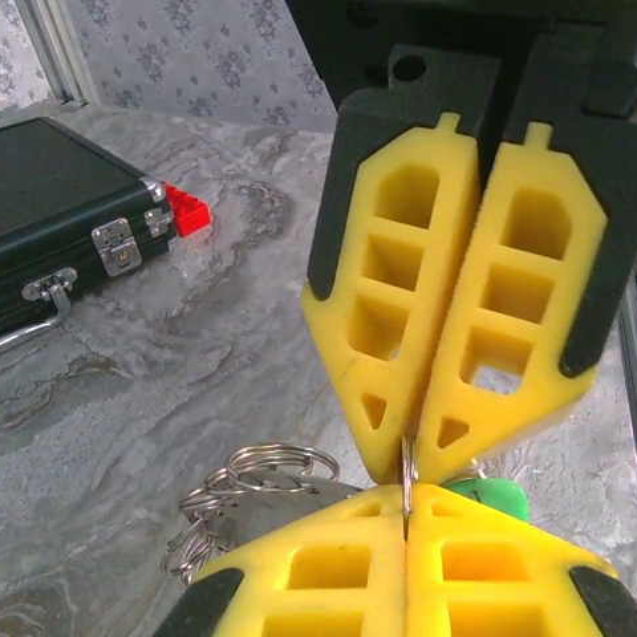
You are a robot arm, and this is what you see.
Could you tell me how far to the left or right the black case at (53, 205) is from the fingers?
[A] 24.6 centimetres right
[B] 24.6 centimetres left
[B]
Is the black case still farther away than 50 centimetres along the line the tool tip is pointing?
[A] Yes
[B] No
[B]
